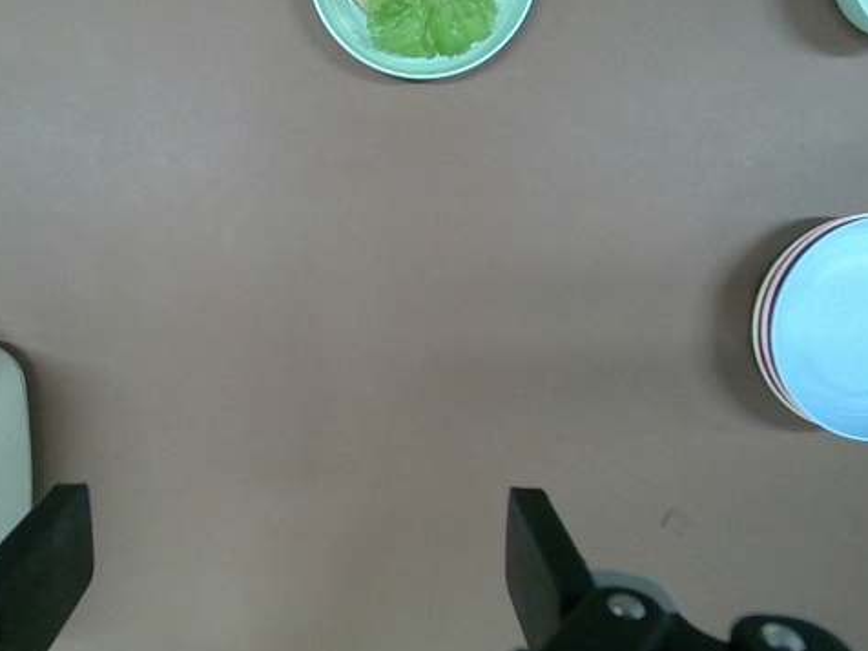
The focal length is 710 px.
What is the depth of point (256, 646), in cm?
67.9
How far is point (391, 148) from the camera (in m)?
0.63
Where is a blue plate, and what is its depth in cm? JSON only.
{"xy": [852, 330], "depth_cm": 63.8}
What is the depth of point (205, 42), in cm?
62.3
